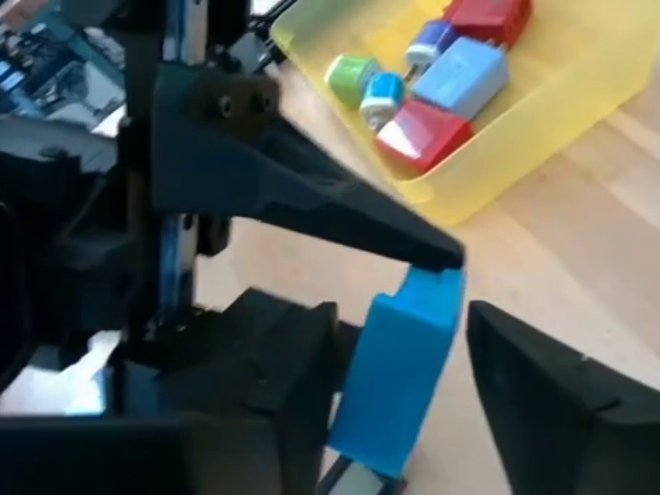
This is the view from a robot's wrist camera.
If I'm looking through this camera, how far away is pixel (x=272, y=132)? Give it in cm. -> Around 13.5 cm.
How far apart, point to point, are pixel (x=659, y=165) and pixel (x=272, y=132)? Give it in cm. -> roughly 22.6 cm
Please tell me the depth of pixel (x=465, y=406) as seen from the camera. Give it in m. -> Roughly 0.232 m from the viewpoint.
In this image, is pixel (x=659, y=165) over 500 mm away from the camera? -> no
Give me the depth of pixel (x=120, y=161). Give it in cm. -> 11.9 cm.
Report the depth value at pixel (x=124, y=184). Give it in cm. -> Its depth is about 12.3 cm.
